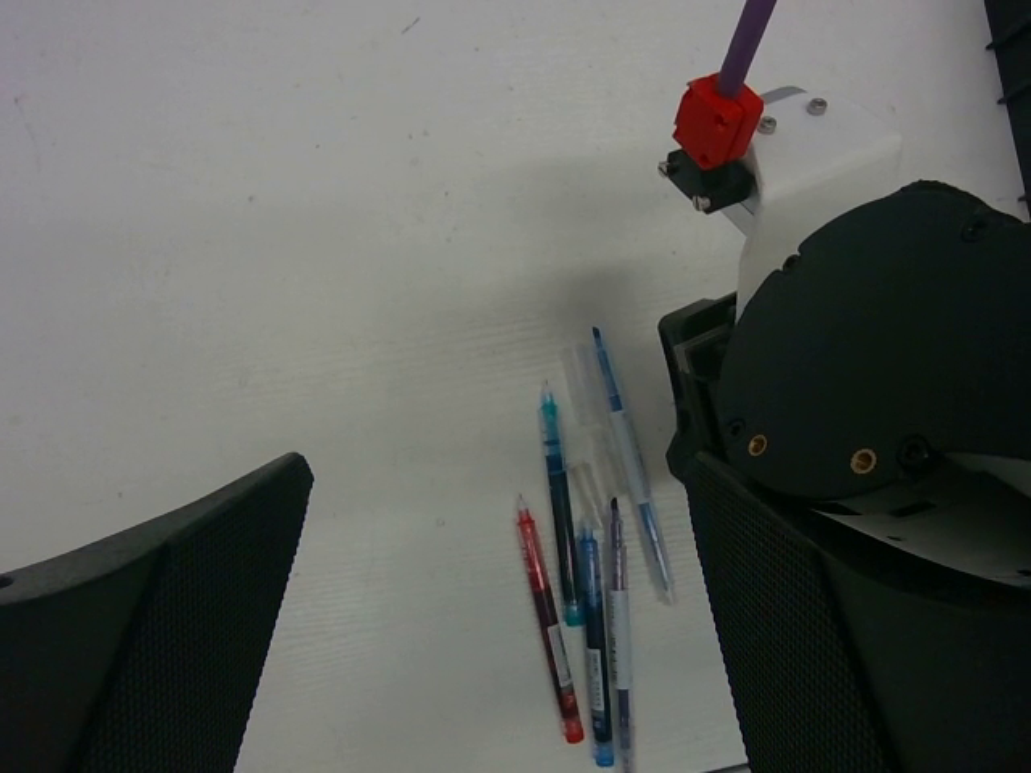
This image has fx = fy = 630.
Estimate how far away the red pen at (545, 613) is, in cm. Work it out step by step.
Real size ≈ 12.2 cm
Edges: (519, 498), (576, 743)
Apparent size = √((576 - 519)² + (743 - 498)²) = 252 px
Distance = focal length × real size / apparent size = 630 × 12.2 / 252 = 30.5 cm
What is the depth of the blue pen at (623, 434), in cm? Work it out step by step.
Real size ≈ 14.5 cm
Edges: (594, 327), (669, 599)
Apparent size = √((669 - 594)² + (599 - 327)²) = 282 px
Distance = focal length × real size / apparent size = 630 × 14.5 / 282 = 32.4 cm
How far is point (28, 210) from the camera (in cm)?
30.7
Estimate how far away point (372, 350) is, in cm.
31.8
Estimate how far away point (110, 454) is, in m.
0.30
